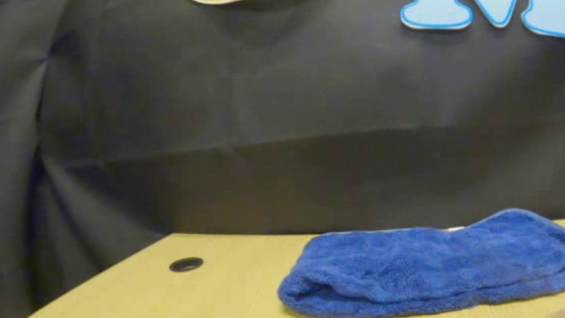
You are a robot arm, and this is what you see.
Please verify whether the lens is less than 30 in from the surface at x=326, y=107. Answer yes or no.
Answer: yes
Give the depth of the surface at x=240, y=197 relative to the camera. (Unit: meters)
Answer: 0.613 m
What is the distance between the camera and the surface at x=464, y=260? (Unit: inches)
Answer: 12.0 in
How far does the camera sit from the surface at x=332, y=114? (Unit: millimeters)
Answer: 540 mm
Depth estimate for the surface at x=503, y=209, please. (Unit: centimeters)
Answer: 46.0 cm
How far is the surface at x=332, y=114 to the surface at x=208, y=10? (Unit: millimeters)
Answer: 369 mm
